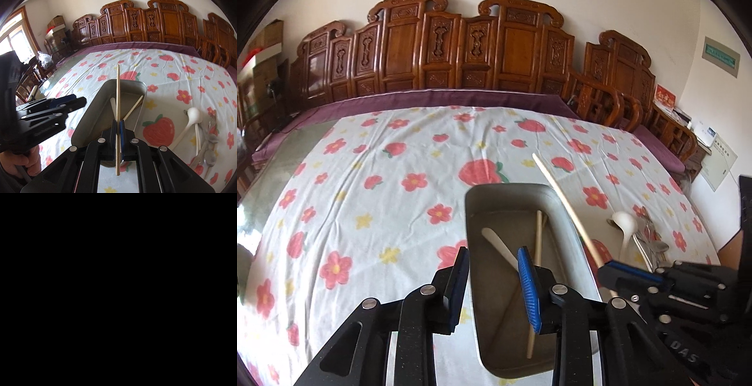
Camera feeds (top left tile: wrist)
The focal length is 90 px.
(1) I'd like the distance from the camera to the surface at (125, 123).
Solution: 22.2 centimeters.
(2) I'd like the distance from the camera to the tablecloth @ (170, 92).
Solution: 24.9 centimeters.
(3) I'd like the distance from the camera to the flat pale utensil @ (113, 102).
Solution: 26.1 centimeters.
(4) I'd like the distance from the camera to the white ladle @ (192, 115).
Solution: 16.3 centimeters.
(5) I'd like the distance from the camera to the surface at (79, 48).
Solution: 146.1 centimeters.
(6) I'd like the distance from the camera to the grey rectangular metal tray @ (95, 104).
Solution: 23.0 centimeters.
